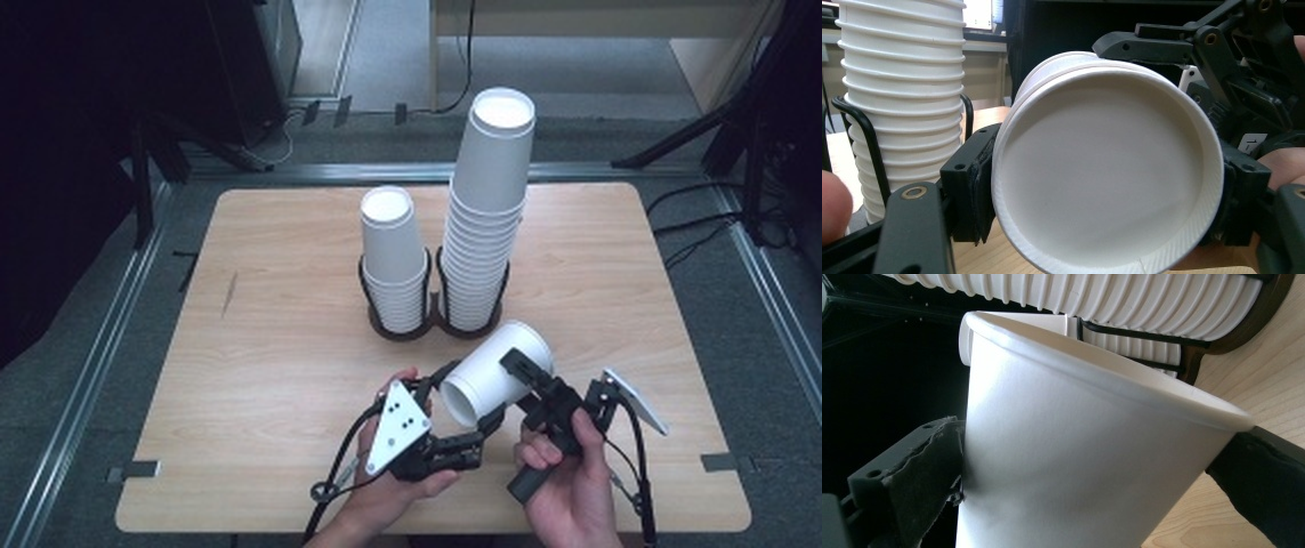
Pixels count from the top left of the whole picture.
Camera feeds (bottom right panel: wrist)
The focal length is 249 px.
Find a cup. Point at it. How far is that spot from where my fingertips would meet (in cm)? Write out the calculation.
Where the fingertips would meet: pixel (1082, 425), depth ≈ 11.2 cm
Cup: pixel (1067, 462), depth ≈ 5.7 cm
Ahead = object depth - fingertip depth = 5.7 - 11.2 = -5.5 cm
Right of the fingertips ≈ -0.8 cm
Down from the fingertips ≈ 0.5 cm
Total distance = √(ahead² + right² + down²) = √((-5.5)² + (-0.8)² + 0.5²) = 5.6 cm
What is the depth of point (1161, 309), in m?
0.188
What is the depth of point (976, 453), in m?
0.071
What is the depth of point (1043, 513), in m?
0.065
